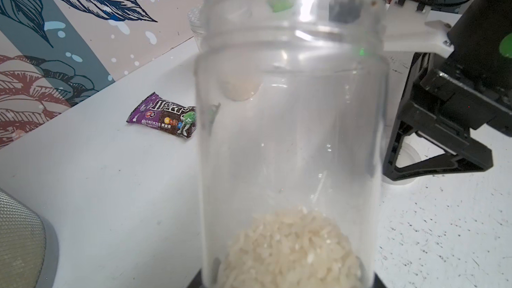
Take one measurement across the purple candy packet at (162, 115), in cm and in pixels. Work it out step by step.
Real size ≈ 4.2 cm
Edges: (159, 129), (167, 101)
Apparent size = √((167 − 159)² + (129 − 101)²) = 29 px
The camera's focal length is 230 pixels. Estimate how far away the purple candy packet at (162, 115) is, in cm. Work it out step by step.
Depth = focal length × real size ÷ apparent size = 230 × 4.2 ÷ 29 = 33.3 cm
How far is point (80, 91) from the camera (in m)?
0.454
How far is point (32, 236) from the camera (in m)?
0.226
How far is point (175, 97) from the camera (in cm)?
40.5
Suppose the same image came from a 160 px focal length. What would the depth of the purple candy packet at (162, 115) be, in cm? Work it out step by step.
Depth = focal length × real size ÷ apparent size = 160 × 4.2 ÷ 29 = 23.2 cm
